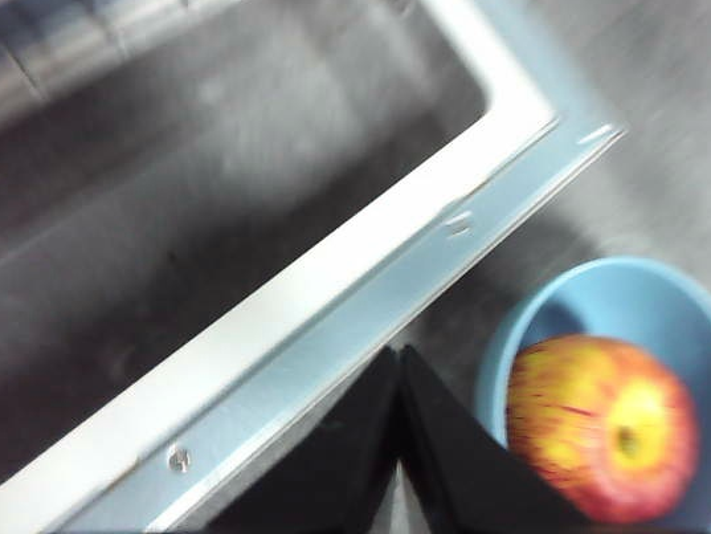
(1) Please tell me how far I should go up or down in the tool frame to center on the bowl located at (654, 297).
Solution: The gripper should go 5.3 cm down.
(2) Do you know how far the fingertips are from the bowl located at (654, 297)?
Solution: 17.5 cm from the fingertips.
